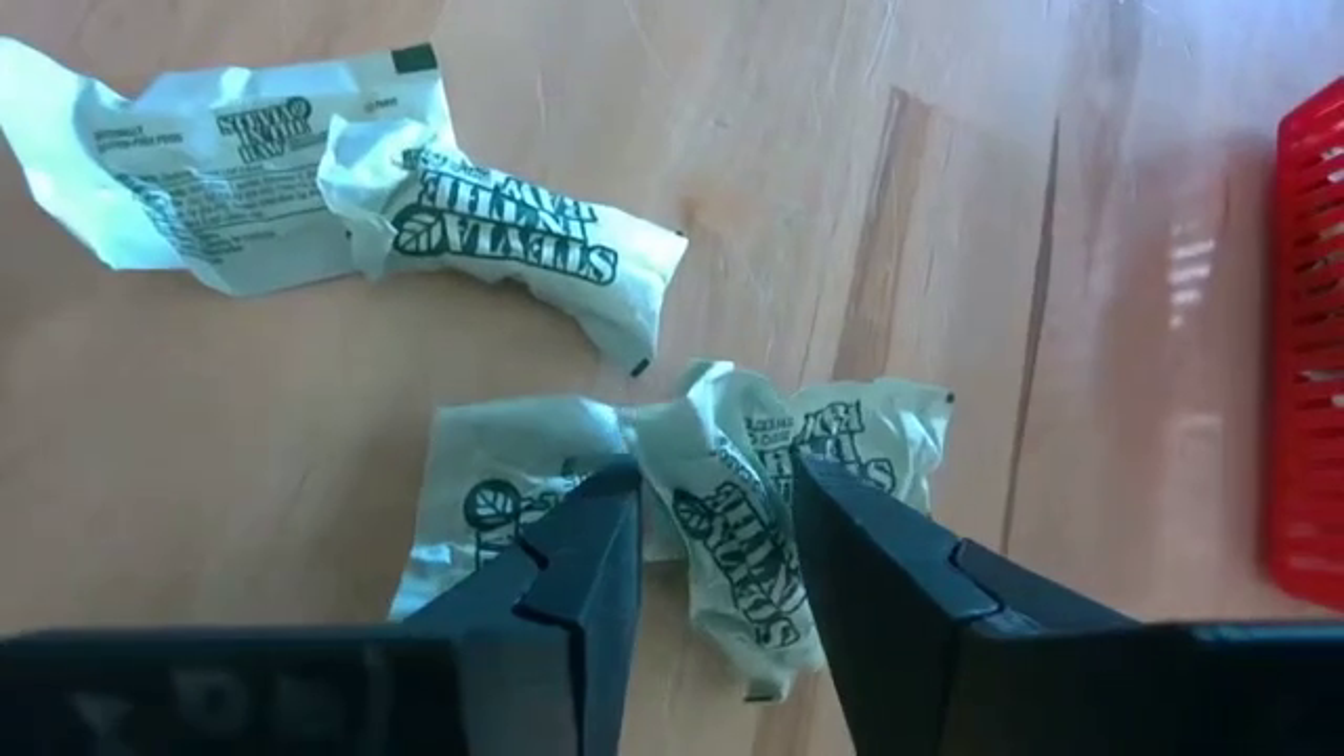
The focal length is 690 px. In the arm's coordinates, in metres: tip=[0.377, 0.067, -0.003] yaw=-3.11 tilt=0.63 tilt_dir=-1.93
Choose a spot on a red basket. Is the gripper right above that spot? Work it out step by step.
Red basket: at (1313, 358)
Going straight down, the gripper lands at: (734, 490)
Error right in the picture ≈ 0.143 m
Error up in the picture ≈ 0.031 m
Picture right, in the arm's axes = (cos(yaw), sin(yaw)) = (cos(-3.11), sin(-3.11)) = (-1.000, -0.032)
Picture up, in the arm's axes = (-sin(yaw), cos(yaw)) = (0.032, -1.000)
Move = error right × picture right + error up × picture up = 0.143 × (-1.000, -0.032) + 0.031 × (0.032, -1.000) = (-0.142, -0.036) m
New position = tip + move = (0.377, 0.067) + (-0.142, -0.036) = (0.235, 0.031) m
Length of the move = √((-0.142)² + (-0.036)²) = 0.146 m
Lined up (within 0.02 m)? 0.146 ≥ 0.02, so no
